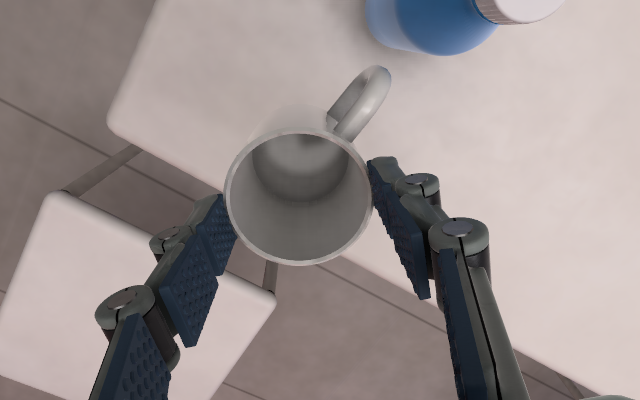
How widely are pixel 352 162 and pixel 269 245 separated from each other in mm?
70

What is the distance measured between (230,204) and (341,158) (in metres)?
0.090

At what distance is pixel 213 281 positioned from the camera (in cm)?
15.1

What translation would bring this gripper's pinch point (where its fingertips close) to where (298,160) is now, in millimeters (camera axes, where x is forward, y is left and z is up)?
(79, 5, 32)

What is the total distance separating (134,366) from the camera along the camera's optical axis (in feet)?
0.314

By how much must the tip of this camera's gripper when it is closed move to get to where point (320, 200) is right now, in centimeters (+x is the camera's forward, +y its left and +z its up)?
(8.6, -0.9, 0.7)

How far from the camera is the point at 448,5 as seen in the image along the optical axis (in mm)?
173

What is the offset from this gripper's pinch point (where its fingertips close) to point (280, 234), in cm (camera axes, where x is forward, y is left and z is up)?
(4.7, 1.3, -1.1)

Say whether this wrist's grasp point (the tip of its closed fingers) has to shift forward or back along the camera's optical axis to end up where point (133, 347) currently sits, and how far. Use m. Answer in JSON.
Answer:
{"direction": "back", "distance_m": 0.072}

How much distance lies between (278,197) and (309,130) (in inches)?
3.67

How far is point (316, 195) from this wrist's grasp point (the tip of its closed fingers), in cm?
8.9

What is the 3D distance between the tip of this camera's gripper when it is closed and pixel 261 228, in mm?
47

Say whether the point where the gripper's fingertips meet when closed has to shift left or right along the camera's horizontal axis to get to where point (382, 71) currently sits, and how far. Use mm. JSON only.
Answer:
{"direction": "right", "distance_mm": 38}

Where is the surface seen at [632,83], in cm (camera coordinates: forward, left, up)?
(34.6, -27.2, 10.1)

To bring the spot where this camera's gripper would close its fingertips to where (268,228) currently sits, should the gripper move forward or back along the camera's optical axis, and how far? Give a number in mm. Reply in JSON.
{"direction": "forward", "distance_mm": 46}

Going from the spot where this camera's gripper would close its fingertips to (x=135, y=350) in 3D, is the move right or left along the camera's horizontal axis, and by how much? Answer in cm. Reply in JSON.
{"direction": "left", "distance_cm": 3.7}

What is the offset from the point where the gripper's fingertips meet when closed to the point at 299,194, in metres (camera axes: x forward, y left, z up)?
(0.088, 0.004, 0.011)

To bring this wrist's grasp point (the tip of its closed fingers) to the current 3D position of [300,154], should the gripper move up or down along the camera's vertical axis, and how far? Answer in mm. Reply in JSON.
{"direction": "up", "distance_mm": 36}

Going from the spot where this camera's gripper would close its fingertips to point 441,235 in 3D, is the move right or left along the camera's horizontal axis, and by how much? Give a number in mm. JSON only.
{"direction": "right", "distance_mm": 42}

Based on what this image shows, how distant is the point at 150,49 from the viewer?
1.056ft
